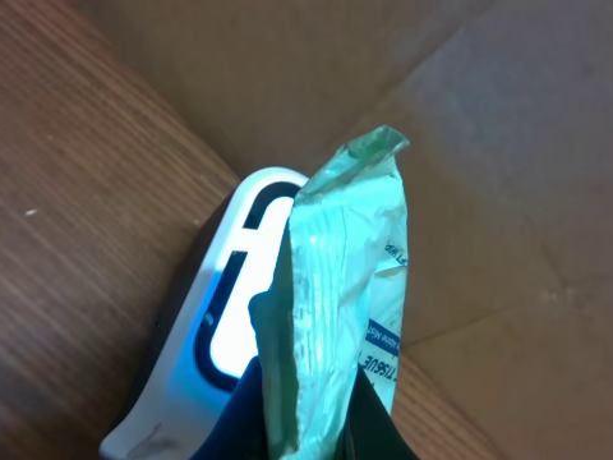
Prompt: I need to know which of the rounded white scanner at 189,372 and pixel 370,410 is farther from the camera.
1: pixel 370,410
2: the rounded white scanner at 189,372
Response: 2

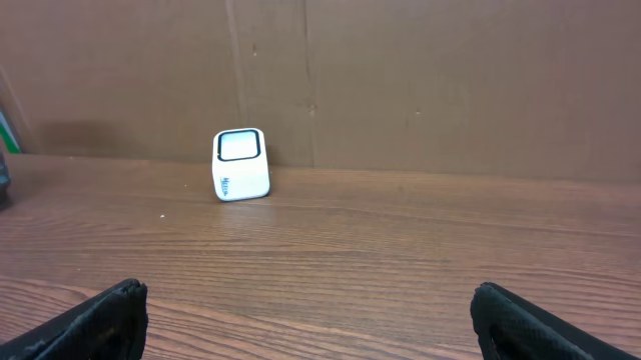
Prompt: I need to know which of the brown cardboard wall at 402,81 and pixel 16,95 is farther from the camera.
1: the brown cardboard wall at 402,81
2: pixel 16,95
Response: 2

